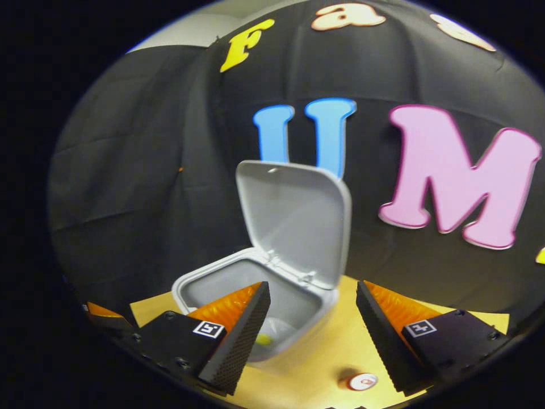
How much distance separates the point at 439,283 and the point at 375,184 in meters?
0.384

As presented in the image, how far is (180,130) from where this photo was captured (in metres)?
0.613

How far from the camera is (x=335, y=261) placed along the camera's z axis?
0.626 feet

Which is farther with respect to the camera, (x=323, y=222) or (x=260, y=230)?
(x=260, y=230)

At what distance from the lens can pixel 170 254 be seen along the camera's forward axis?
0.980 meters

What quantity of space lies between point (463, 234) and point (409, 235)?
5.58 inches

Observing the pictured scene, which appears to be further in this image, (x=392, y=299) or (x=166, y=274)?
(x=166, y=274)

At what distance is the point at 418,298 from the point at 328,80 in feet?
2.519

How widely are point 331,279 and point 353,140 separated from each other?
324mm

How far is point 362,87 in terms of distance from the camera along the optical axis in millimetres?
279

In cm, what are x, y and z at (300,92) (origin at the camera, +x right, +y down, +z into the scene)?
(5.5, -33.3, 38.5)

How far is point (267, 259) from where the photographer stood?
316 millimetres

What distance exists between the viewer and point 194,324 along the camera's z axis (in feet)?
0.228

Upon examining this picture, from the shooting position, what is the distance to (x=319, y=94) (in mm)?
354

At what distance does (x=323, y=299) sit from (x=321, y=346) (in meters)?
0.283

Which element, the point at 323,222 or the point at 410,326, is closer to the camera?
the point at 410,326

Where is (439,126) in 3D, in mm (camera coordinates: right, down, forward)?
(297, -174, 196)

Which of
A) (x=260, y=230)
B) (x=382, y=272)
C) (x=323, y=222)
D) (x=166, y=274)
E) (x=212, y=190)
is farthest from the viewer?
(x=166, y=274)

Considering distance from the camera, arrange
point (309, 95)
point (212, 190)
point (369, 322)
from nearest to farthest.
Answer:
point (369, 322) → point (309, 95) → point (212, 190)

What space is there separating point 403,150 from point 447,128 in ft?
0.376

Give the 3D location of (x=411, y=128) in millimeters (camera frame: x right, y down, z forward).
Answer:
(256, -175, 242)

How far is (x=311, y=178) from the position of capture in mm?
167

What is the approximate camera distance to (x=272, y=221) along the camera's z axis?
10.18 inches
